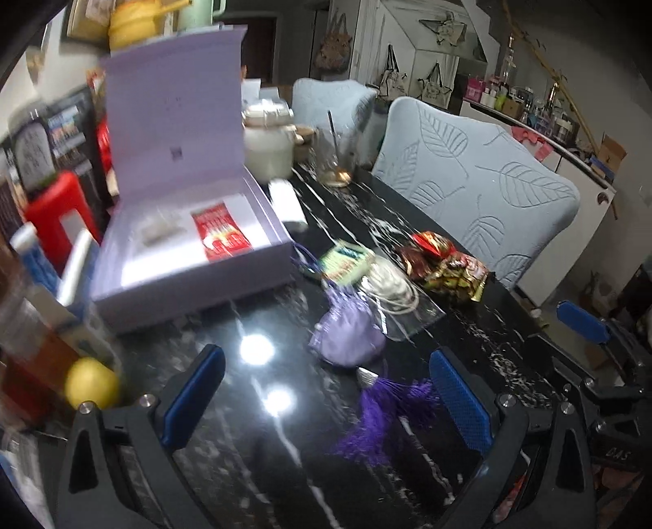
Answer with the object that is smaller in real life, the lilac pouch or the white jar. The lilac pouch
To drag the purple tassel across to the white jar, does it go up or down in the image? Up
To get to the purple tassel, must the red packet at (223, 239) move right or left in the picture? Right
which direction does the purple tassel need to be dragged to reach the lilac box at (173, 90), right or left? Left
In the wrist camera image, does the lilac pouch need to be moved right or left to be at the red packet? Left
Determine if the purple tassel sits right or left of the white jar in the picture. Right
